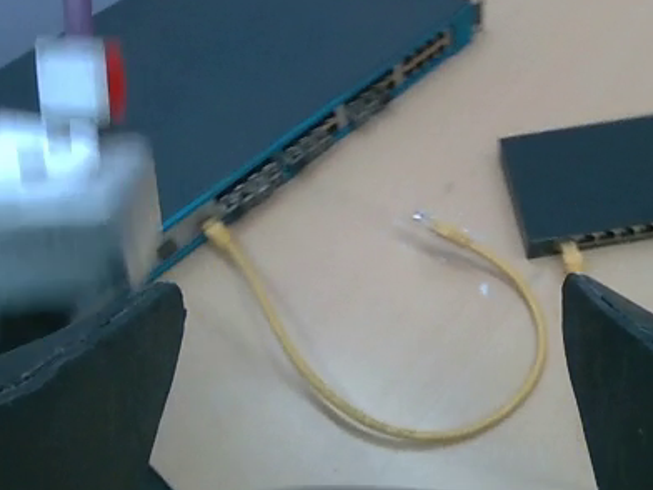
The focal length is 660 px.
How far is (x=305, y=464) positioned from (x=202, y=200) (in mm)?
201

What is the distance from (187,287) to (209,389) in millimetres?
85

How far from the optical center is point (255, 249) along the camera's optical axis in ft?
1.68

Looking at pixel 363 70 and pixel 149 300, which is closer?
pixel 149 300

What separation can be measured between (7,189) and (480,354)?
336 millimetres

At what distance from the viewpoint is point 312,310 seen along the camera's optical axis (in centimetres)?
47.2

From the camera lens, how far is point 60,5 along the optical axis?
0.71 metres

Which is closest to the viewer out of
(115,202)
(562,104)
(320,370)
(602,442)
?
(602,442)

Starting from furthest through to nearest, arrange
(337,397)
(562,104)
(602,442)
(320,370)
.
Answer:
(562,104) → (320,370) → (337,397) → (602,442)

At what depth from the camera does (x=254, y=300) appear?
1.599 ft

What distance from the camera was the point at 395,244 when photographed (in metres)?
0.49

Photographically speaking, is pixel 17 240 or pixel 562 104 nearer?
pixel 17 240

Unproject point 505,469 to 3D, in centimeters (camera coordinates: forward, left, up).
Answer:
(38.5, -10.5, -13.2)

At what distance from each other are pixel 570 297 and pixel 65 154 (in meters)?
0.12

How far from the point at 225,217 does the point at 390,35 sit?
210 millimetres

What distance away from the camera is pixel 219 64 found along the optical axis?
0.58 meters

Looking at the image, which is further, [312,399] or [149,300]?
[312,399]

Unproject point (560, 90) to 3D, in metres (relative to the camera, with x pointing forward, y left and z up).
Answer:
(0.542, -0.200, 0.132)

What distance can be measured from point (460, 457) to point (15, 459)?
0.34 metres

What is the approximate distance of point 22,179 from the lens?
0.15 m

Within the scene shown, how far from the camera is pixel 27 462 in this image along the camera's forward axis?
0.09 meters

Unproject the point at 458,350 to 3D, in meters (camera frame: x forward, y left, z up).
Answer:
(0.432, -0.088, -0.069)

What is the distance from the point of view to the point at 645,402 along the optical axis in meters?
0.10
